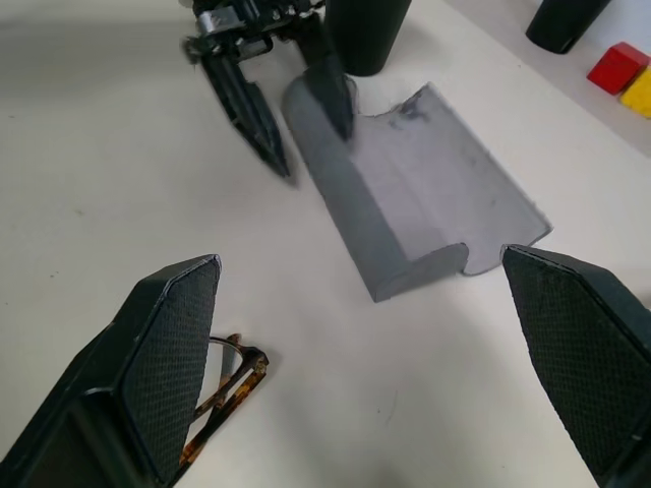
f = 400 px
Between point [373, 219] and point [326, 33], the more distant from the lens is point [326, 33].
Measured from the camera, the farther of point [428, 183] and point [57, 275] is point [428, 183].
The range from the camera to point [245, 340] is 18 centimetres.
